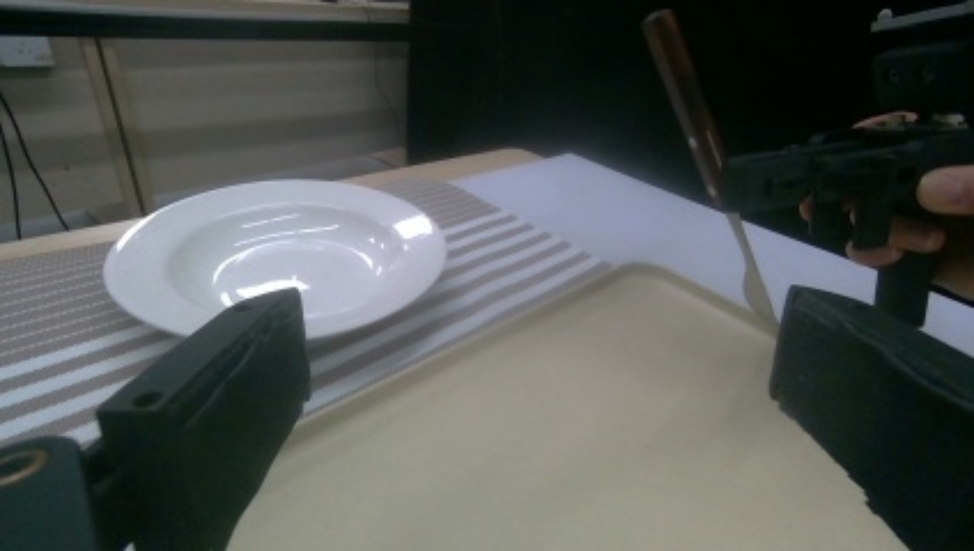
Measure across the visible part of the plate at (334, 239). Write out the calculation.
Physical span ≈ 20.8 cm
Edges: (111, 252), (442, 264)
Span in pixels = √((442 - 111)² + (264 - 252)²) = 331 px
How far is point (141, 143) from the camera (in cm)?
131.3
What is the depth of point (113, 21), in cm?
99.6
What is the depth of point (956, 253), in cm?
25.6
